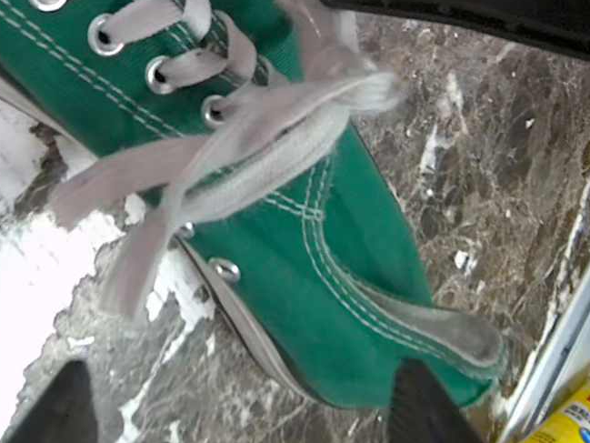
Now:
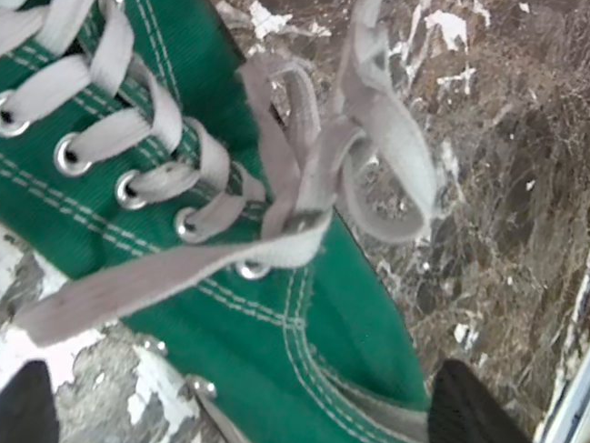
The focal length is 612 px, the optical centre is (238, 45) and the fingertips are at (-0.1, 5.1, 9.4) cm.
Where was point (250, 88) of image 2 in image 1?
out of view
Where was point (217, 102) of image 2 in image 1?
[242, 2]
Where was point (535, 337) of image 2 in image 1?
[529, 270]
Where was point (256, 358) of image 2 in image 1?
[276, 245]
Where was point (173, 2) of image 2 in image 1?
out of view
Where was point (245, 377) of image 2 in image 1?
[266, 260]
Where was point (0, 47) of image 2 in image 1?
out of view
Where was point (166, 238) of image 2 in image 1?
[193, 124]
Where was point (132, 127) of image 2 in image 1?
[163, 11]
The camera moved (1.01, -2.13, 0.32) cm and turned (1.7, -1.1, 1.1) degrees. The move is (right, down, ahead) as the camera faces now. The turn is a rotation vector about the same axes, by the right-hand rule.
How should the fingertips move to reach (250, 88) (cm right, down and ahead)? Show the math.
In image 1: out of view, so can't triangulate
Estimated depth ≈ 17.0 cm
Right of the camera = (x − centre x) × depth ÷ focal length = (250 − 238) × 17.0 ÷ 612 = 0.3 cm
Down from the camera = (y − centre y) × depth ÷ focal length = (88 − 45) × 17.0 ÷ 612 = 1.2 cm
Offset = (right, down, depth) − fingertips = (0.3, 1.2, 17.0) − (-0.1, 5.1, 9.4) = (0.4, -3.9, 7.6) cm
If I closed now, would that point be between the fingertips? no
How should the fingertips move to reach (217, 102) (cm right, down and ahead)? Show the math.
In image 1: (242, 2)
Lens distortion: small, but non-square pixels can throw off triangulation
Estimated depth ≈ 17.3 cm
Right of the camera = (x − centre x) × depth ÷ focal length = (217 − 238) × 17.3 ÷ 612 = -0.6 cm
Down from the camera = (y − centre y) × depth ÷ focal length = (102 − 45) × 17.3 ÷ 612 = 1.6 cm
Offset = (right, down, depth) − fingertips = (-0.6, 1.6, 17.3) − (-0.1, 5.1, 9.4) = (-0.5, -3.5, 7.9) cm
If I closed now, would that point be between the fingertips? no
